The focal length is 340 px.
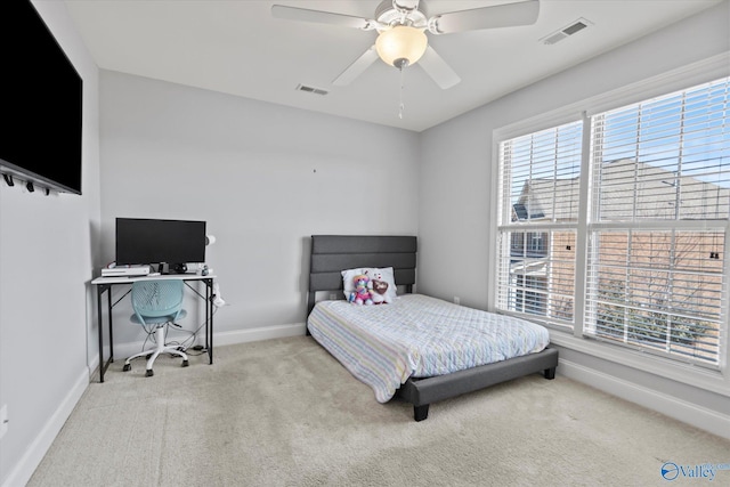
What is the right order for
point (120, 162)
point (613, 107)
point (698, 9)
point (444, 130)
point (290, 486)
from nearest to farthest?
point (290, 486) < point (698, 9) < point (613, 107) < point (120, 162) < point (444, 130)

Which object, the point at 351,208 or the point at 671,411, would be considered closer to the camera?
the point at 671,411

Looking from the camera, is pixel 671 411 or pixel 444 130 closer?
pixel 671 411

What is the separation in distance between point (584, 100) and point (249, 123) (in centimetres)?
320

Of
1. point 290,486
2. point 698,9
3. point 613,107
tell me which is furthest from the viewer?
point 613,107

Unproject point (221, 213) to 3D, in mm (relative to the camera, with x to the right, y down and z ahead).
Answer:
(-1516, -314, 3617)

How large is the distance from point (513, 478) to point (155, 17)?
3.53m

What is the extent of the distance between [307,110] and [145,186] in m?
1.90

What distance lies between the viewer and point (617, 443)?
79.9 inches

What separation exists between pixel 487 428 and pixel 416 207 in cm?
316

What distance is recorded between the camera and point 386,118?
426 cm

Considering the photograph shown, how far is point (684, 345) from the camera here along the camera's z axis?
90.4 inches

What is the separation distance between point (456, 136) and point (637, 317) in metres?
2.62

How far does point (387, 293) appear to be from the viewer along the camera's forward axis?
13.3ft

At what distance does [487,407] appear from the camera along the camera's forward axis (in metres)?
2.43

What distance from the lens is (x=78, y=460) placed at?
5.89 feet

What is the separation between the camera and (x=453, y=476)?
1.74 metres

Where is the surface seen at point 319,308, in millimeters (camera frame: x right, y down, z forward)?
(-499, 721, 3787)

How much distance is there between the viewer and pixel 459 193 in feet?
13.6

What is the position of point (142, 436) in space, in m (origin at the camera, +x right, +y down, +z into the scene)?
(-1.31, 1.13, 2.01)

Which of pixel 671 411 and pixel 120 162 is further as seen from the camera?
pixel 120 162

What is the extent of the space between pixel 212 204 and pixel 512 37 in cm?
308

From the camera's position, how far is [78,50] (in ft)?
8.23
